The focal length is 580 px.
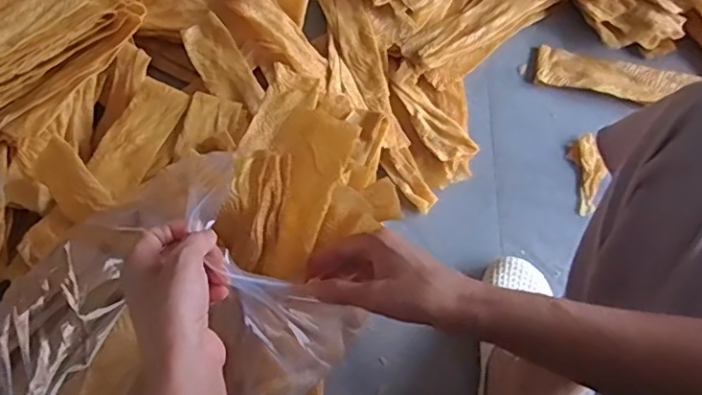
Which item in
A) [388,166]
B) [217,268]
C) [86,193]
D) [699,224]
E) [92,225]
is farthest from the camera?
[388,166]

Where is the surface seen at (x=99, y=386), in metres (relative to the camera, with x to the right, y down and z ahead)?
(-0.221, 0.165, 0.494)

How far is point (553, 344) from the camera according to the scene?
0.398 metres

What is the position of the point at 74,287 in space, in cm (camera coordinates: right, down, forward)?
(-27.1, 8.8, 54.3)

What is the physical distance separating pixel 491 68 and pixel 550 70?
0.283 ft

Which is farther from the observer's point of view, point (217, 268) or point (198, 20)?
point (198, 20)

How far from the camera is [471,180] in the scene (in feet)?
2.825

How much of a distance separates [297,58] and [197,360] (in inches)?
23.58

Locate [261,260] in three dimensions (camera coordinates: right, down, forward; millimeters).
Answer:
(-78, 54, 498)

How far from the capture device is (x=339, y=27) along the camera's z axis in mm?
909

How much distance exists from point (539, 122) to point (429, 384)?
0.435 metres

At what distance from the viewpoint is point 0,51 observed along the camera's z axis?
0.691 metres

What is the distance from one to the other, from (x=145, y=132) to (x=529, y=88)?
1.937ft

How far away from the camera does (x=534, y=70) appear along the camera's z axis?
0.930m

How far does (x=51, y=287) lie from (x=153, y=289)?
284 mm

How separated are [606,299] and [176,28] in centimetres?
71.2

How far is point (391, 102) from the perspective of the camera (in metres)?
0.871

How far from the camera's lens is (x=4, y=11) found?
710 mm

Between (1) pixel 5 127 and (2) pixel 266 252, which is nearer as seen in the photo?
(2) pixel 266 252

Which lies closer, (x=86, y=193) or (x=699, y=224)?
(x=699, y=224)

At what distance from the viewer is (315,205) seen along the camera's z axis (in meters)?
0.493

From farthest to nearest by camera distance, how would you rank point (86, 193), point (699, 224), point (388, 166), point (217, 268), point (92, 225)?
1. point (388, 166)
2. point (86, 193)
3. point (92, 225)
4. point (699, 224)
5. point (217, 268)

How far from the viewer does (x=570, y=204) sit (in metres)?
0.858
